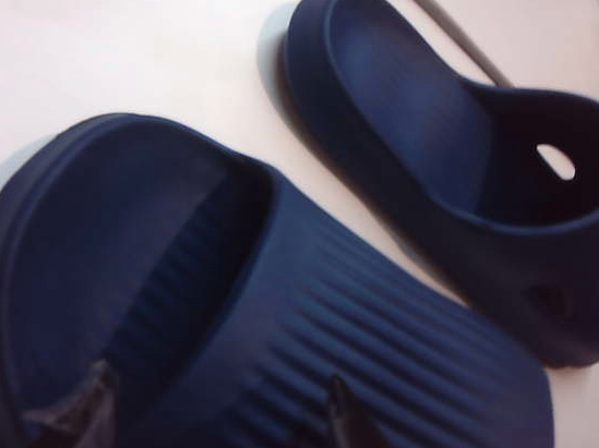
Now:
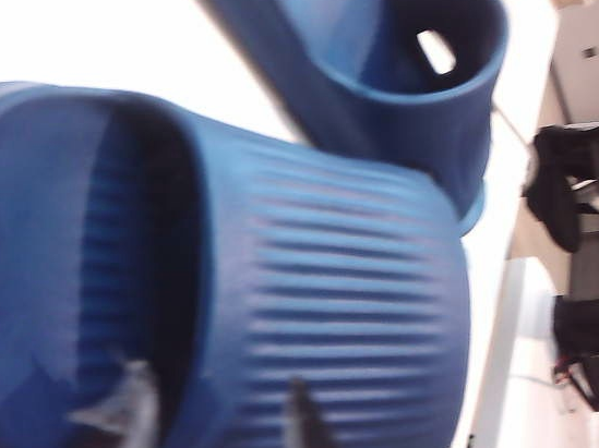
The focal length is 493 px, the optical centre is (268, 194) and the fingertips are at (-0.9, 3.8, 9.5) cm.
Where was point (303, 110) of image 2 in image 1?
[427, 241]
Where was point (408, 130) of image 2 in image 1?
[538, 257]
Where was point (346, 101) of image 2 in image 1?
[469, 235]
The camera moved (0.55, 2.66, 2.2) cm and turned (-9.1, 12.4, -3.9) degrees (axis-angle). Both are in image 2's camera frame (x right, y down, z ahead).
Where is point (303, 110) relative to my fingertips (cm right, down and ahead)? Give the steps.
In image 1: (427, 241)
Lens distortion: small
With the camera's turn undone = (427, 241) rotated by (9.1, -12.4, 3.9) degrees = (314, 169)
Parallax in y = 169 - 110 = 59 px
Pixels from centre = 169 - 194 = -25 px
Depth = (focal length * move down - pixels from centre * move ahead) / parallax = (493 * 2.66 - (-25) * 2.2) / 59 = (1311.38 - (-55)) / 59 = 1366.38 / 59 = 23.2 cm
Right of the camera = (x - centre x) * depth / focal length = (303 - 268) * 23.2 / 493 = 1.6 cm
Down from the camera = (y - centre y) * depth / focal length = (110 - 194) * 23.2 / 493 = -4.0 cm
From the fingertips = (right, down, depth) - fingertips = (1.6, -4.0, 23.2) - (-0.9, 3.8, 9.5) = (2.5, -7.8, 13.7) cm
Between the fingers? no
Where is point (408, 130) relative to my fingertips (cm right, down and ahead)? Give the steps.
In image 1: (538, 257)
Lens distortion: small
With the camera's turn undone = (538, 257) rotated by (9.1, -12.4, 3.9) degrees = (409, 189)
Parallax in y = 189 - 130 = 59 px
Pixels from centre = 189 - 194 = -5 px
Depth = (focal length * move down - pixels from centre * move ahead) / parallax = (493 * 2.66 - (-5) * 2.2) / 59 = (1311.38 - (-11)) / 59 = 1322.38 / 59 = 22.4 cm
Right of the camera = (x - centre x) * depth / focal length = (408 - 268) * 22.4 / 493 = 6.4 cm
Down from the camera = (y - centre y) * depth / focal length = (130 - 194) * 22.4 / 493 = -2.9 cm
From the fingertips = (right, down, depth) - fingertips = (6.4, -2.9, 22.4) - (-0.9, 3.8, 9.5) = (7.3, -6.7, 12.9) cm
Between the fingers? no
